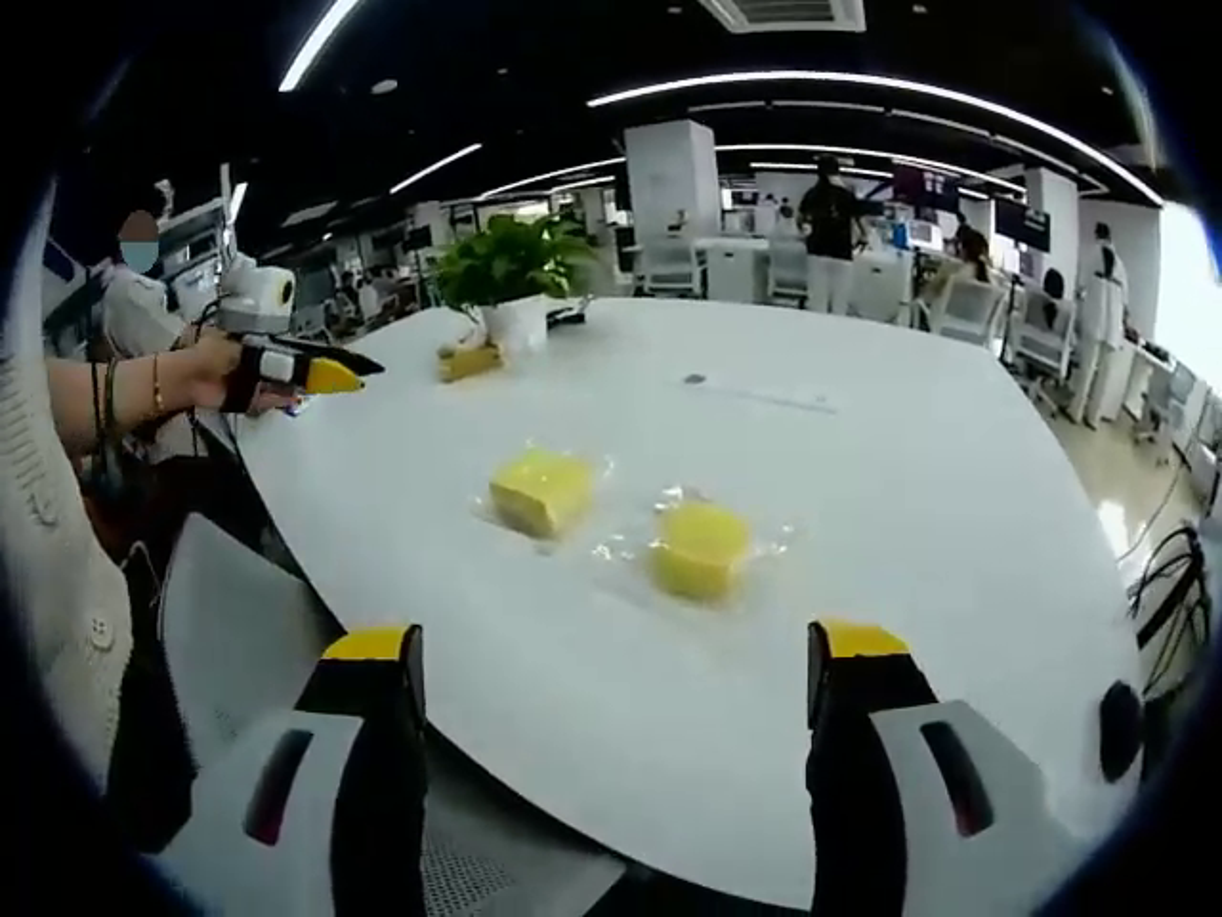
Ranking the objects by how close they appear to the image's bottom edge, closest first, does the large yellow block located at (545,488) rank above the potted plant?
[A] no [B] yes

B

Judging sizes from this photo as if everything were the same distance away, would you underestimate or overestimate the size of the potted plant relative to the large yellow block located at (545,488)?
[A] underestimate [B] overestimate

A

